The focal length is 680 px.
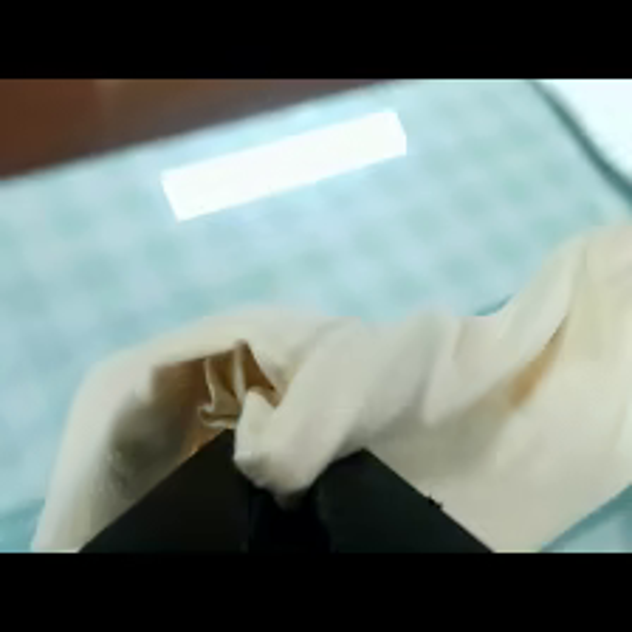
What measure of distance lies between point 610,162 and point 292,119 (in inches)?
18.13

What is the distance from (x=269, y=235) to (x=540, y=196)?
0.382 m

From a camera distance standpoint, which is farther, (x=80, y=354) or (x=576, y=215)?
(x=576, y=215)

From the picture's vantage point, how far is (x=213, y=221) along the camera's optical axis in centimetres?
79.3

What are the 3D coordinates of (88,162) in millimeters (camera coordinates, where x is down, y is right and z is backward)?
(-195, -243, -800)

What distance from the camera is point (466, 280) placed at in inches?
31.85

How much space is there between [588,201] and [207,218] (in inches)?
20.34

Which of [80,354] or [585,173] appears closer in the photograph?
[80,354]

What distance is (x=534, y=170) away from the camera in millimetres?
931

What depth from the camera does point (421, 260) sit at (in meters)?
0.812

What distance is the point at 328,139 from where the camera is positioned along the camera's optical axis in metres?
0.892

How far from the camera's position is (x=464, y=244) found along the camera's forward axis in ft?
2.753

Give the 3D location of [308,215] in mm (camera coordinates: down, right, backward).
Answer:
(-135, 17, -822)

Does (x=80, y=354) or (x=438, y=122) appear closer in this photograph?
(x=80, y=354)

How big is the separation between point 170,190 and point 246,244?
0.115 metres

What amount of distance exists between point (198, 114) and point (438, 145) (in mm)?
324

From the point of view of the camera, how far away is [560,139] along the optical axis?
38.28 inches

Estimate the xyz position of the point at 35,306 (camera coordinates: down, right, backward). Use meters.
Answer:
(-0.021, -0.266, -0.694)

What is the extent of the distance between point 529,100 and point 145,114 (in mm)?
559

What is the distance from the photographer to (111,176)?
801 millimetres

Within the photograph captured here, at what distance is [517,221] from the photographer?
2.870 ft
